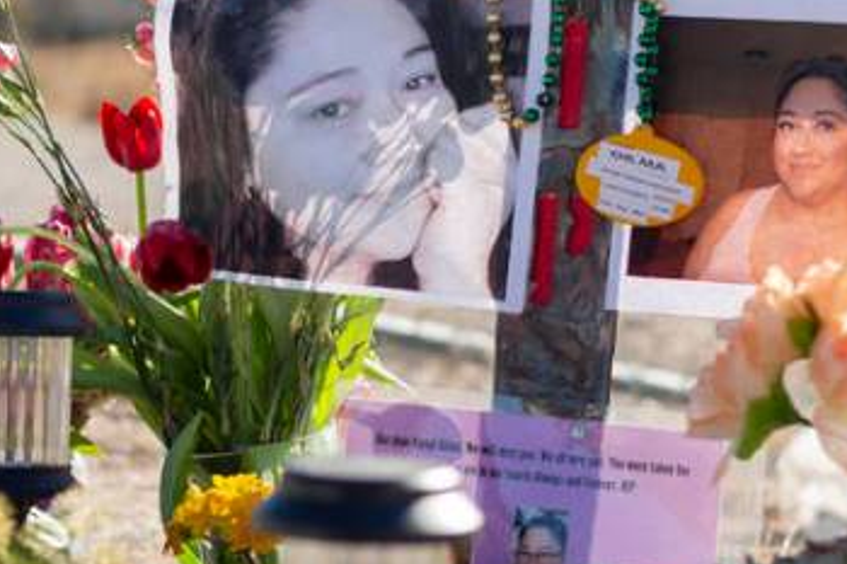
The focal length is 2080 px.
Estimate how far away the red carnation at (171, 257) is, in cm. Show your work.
Edges: (130, 257), (212, 257)
Real span ≈ 10.7 cm
Span in pixels = 212 - 130 = 82 px
Distance = focal length · real span / span in pixels = 2080 · 10.7 / 82 = 271.4 cm
